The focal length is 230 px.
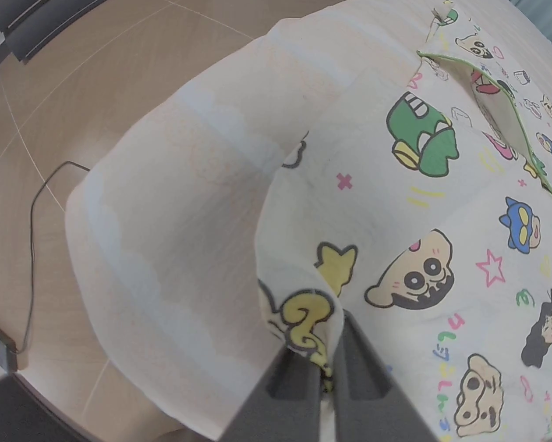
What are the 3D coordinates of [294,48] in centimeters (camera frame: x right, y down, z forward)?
(0.8, -12.0, 13.4)

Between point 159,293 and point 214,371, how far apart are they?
0.04 meters

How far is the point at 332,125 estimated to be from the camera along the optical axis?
10.2 centimetres

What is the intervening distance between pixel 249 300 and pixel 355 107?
0.340ft

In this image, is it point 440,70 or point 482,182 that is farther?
point 440,70

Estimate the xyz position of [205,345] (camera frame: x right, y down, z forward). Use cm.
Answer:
(-2.9, 4.9, 8.7)

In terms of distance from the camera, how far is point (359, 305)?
9.1cm

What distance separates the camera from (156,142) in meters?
0.11

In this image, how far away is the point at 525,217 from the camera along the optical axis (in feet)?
0.33

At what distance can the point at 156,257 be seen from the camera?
94 mm

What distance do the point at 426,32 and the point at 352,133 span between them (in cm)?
20.3

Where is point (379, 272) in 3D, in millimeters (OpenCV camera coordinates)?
(44, 24, 93)

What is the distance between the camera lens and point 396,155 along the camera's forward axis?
9.8 cm

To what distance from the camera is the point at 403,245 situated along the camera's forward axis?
0.10m

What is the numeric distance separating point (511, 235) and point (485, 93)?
12.7cm

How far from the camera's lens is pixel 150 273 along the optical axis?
0.09m

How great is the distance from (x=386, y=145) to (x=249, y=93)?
0.08 metres

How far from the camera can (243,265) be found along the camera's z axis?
9.3cm

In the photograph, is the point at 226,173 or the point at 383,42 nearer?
the point at 226,173

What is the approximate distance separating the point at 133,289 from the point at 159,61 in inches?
32.70

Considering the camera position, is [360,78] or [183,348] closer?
[183,348]
